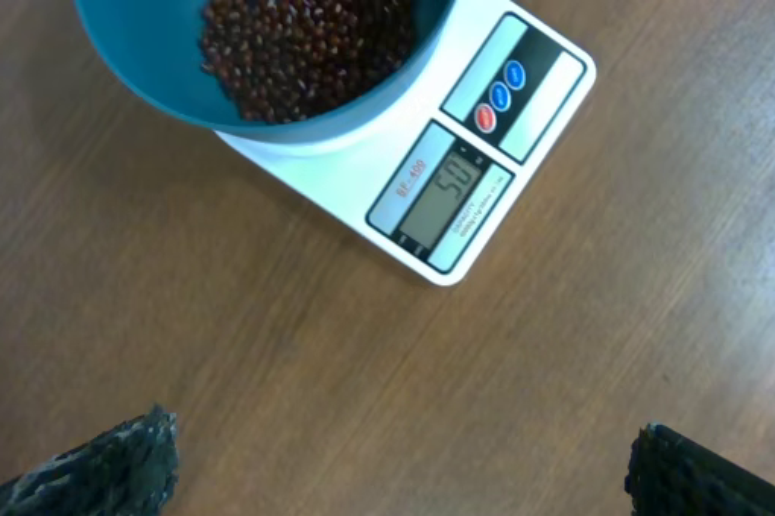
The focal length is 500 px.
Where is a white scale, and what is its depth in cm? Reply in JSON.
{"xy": [418, 179], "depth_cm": 27.0}
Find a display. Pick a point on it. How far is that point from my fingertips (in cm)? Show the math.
Where the fingertips would meet: pixel (406, 448), depth ≈ 9.5 cm
Display: pixel (456, 176), depth ≈ 27.0 cm
Ahead = object depth - fingertip depth = 27.0 - 9.5 = 17.5 cm
Right of the fingertips ≈ 2.6 cm
Down from the fingertips ≈ -8.7 cm
Distance = sqrt(ahead^2 + right^2 + down^2) = sqrt(17.5^2 + 2.6^2 + (-8.7)^2) = 19.7 cm
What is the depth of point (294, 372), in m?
0.288
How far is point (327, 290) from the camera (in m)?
0.290
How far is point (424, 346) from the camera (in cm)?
28.3
